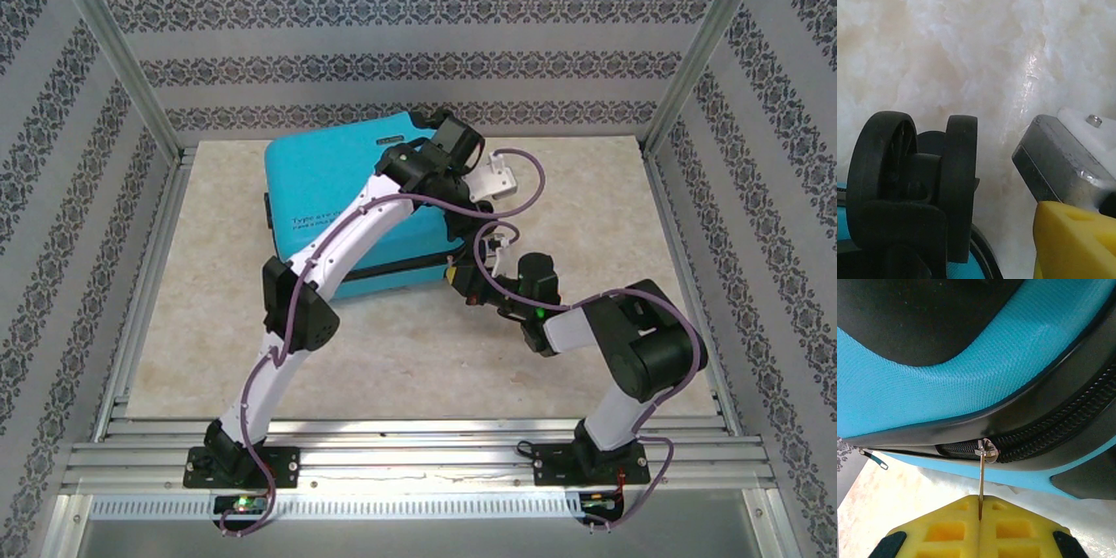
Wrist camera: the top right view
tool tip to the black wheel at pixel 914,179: 0.9 inches
